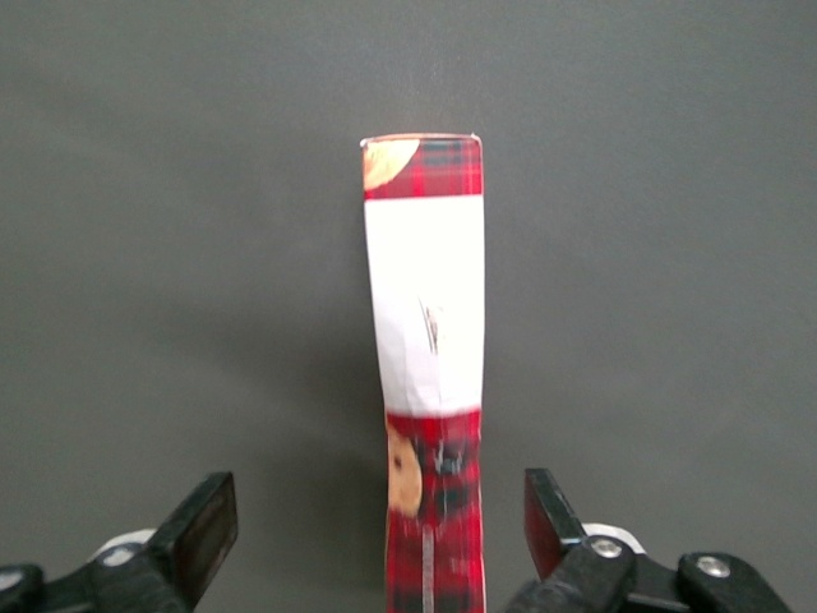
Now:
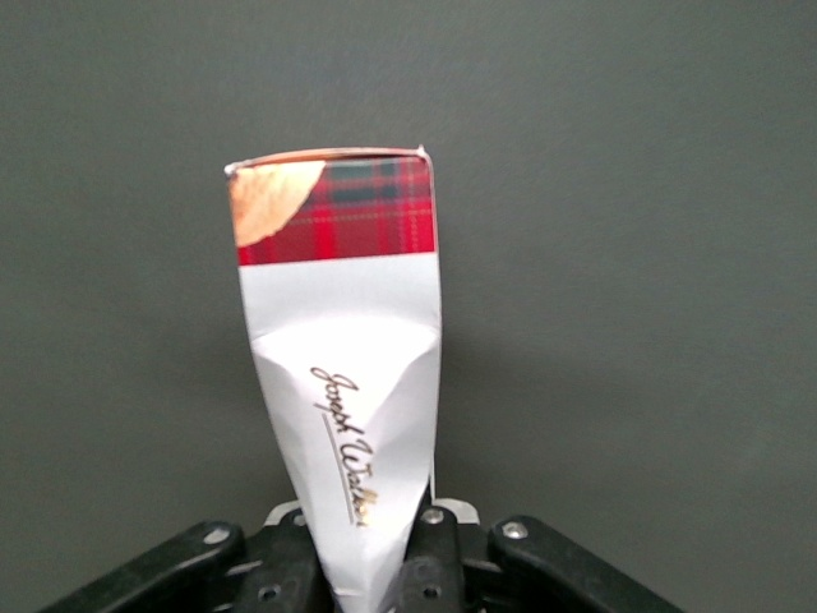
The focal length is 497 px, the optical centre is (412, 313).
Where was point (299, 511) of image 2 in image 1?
on the gripper
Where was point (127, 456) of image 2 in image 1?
[234, 326]
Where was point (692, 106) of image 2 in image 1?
[708, 134]
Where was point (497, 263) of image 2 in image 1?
[543, 226]
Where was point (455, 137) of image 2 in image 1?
[530, 125]
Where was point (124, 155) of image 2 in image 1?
[277, 92]
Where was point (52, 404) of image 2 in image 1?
[185, 275]
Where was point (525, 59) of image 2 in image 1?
[593, 76]
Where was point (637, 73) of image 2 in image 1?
[673, 102]
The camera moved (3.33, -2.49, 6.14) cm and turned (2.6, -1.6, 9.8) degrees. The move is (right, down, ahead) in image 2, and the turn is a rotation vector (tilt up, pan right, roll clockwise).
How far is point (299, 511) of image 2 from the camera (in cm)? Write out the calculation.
Match in image 1: it moves with the camera, so can't triangulate
Depth ≈ 11.8 cm
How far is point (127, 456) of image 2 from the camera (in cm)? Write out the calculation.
Match in image 1: (234, 326)
Lens distortion: small
Corrected for the turn = (234, 326) rotated by (-2.6, 1.6, -9.8) degrees = (256, 377)
Parallax in x = 256 - 127 = 129 px
Pixels from centre = 256 - 412 = -156 px
Depth = (focal length × move right - pixels from centre × move ahead) / parallax = (497 × 3.33 - (-156) × 6.14) / 129 = (1655.01 - (-957.84)) / 129 = 2612.85 / 129 = 20.3 cm
